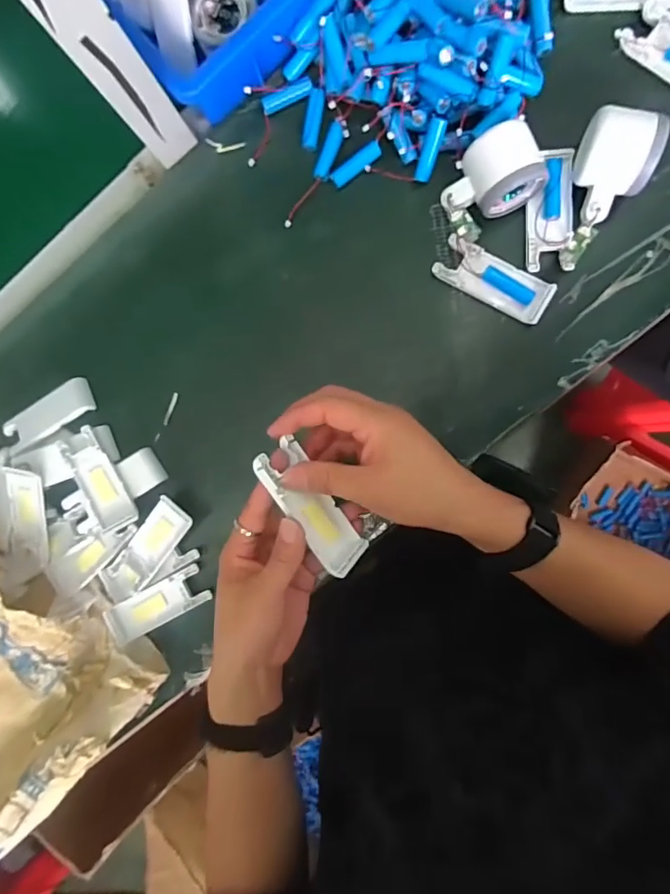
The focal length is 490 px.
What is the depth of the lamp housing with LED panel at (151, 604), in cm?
49.0
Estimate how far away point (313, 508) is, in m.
0.35
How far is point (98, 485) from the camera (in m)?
0.48
